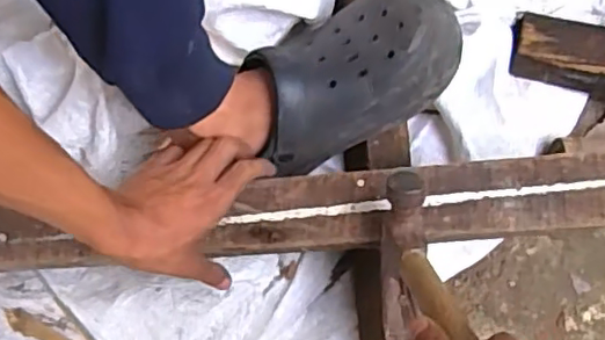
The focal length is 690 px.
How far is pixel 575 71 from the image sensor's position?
2.228 feet

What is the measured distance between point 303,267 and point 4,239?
0.278 metres

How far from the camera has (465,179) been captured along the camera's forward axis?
1.890 ft

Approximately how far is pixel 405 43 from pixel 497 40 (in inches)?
6.46

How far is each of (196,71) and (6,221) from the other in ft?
0.806

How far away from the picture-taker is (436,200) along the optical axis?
1.886ft

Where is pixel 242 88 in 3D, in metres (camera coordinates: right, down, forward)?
(-0.051, -0.068, 0.598)

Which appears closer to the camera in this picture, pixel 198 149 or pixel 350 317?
pixel 198 149

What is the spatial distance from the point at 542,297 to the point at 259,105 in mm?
348

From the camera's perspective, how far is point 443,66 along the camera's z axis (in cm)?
57.1

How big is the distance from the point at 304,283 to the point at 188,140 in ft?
0.579

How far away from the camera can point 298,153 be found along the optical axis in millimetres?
608

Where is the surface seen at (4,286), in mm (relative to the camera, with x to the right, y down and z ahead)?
(-294, 115, 673)

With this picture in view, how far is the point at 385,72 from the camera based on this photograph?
569mm

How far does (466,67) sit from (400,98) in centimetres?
12.8

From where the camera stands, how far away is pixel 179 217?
54.0 centimetres

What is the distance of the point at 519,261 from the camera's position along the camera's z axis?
0.700 m

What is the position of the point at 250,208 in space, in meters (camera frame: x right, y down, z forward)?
(-0.045, 0.034, 0.601)

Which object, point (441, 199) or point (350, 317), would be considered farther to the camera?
point (350, 317)

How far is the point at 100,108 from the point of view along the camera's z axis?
2.028 feet
